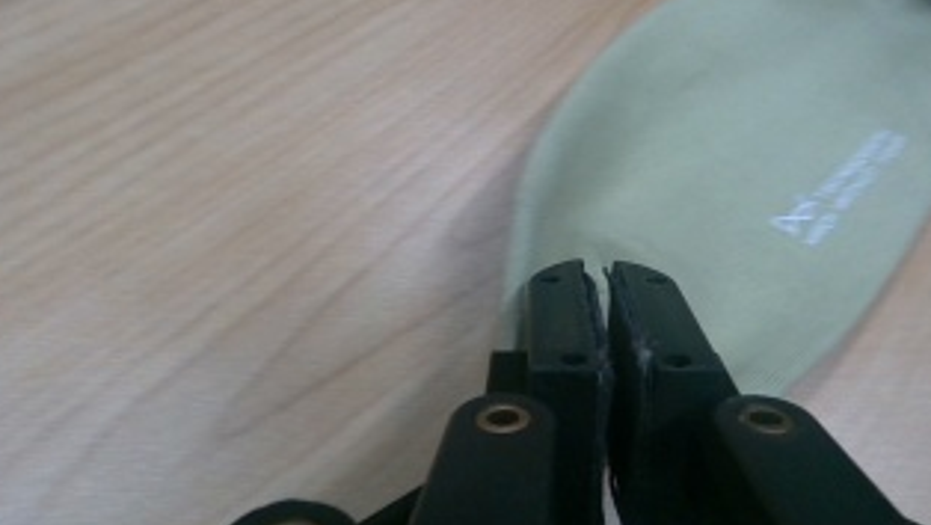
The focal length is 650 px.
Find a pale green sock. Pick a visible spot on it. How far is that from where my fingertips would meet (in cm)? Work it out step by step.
Where the fingertips would meet: pixel (591, 340), depth: about 11.4 cm
Pale green sock: pixel (751, 140), depth: about 14.3 cm
Ahead = object depth - fingertip depth = 14.3 - 11.4 = 2.9 cm
Right of the fingertips: about 3.8 cm
Down from the fingertips: about -4.2 cm
Total distance = sqrt(ahead^2 + right^2 + down^2) = sqrt(2.9^2 + 3.8^2 + (-4.2)^2) = 6.4 cm
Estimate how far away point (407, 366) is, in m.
0.11
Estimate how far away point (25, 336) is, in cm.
10.0
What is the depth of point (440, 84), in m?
0.14
